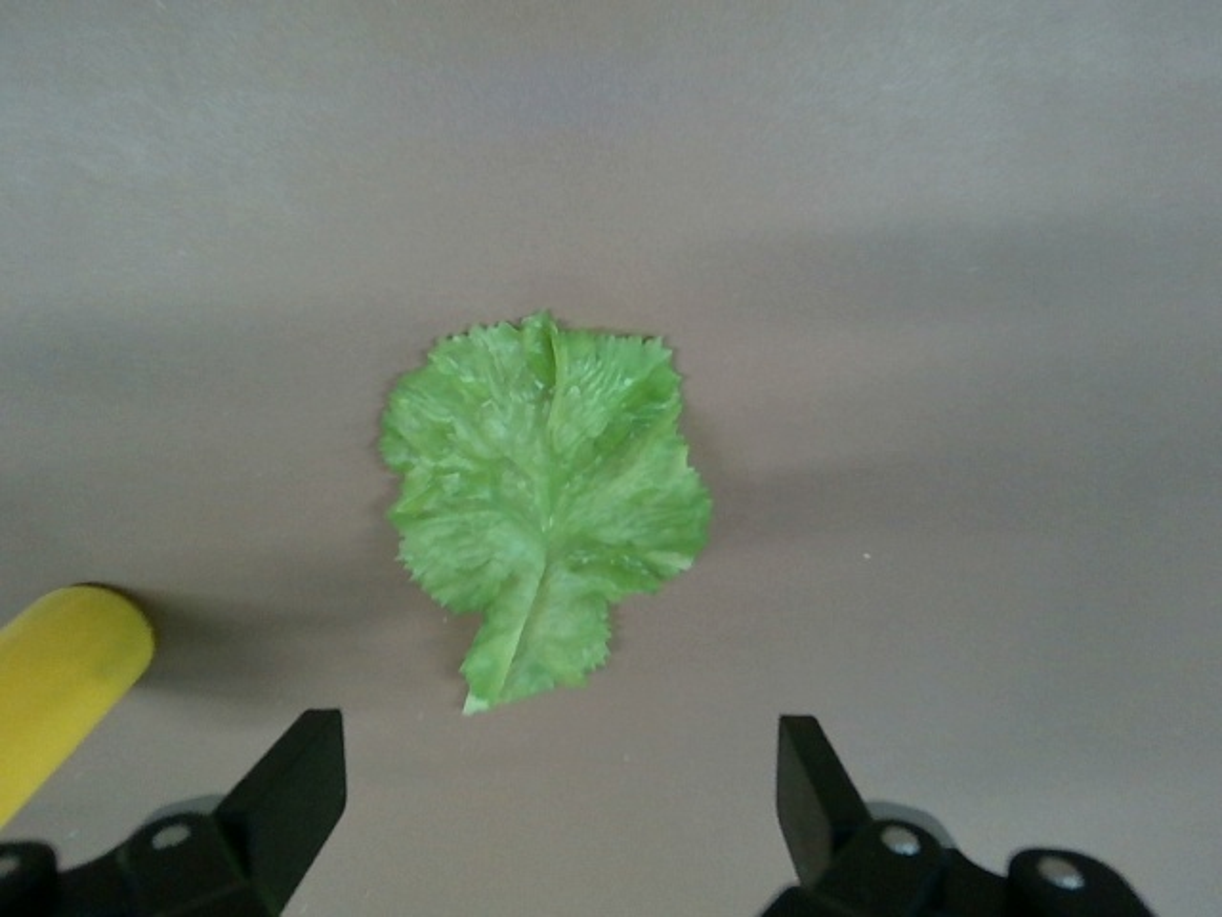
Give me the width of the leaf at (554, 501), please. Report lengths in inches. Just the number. 4.1
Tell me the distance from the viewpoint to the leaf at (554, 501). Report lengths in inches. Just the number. 10.8
